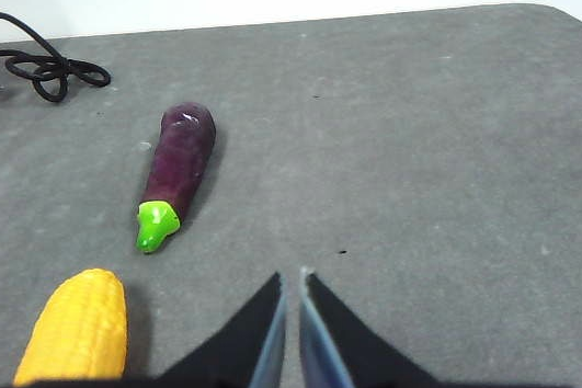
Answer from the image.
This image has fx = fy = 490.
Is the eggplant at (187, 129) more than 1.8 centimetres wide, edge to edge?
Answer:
yes
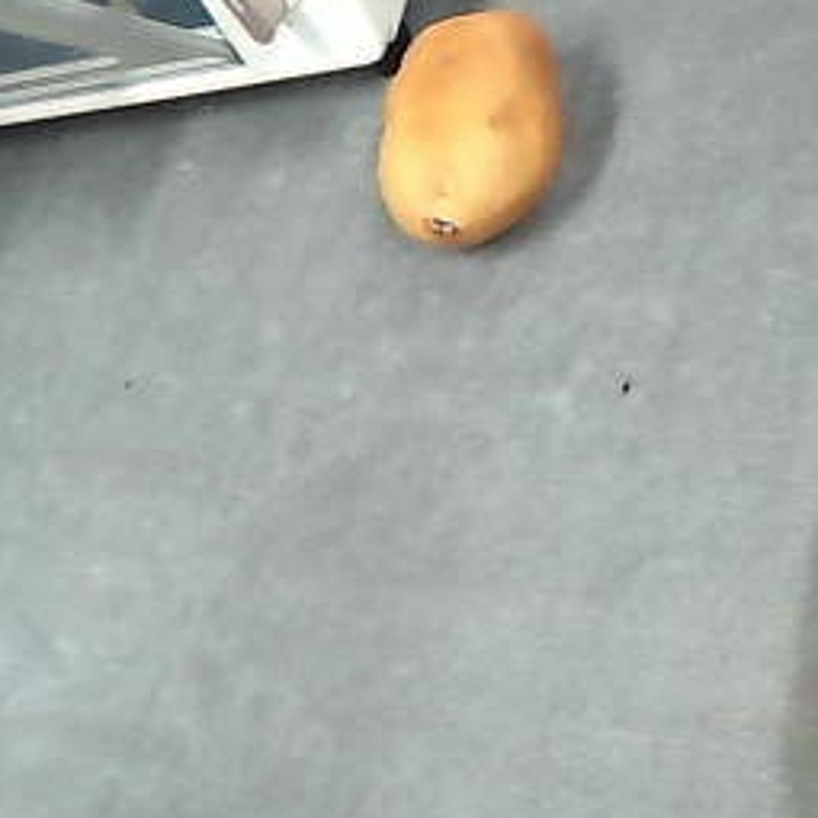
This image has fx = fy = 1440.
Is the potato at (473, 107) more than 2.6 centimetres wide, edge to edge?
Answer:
yes
